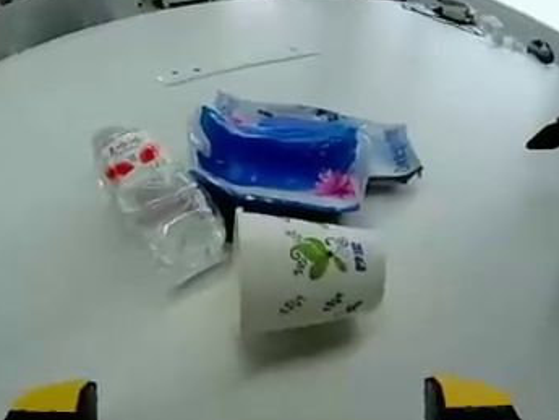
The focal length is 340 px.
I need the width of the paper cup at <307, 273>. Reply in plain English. roughly 0.055 m
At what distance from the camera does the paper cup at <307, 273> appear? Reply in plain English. 0.171 m, roughly.
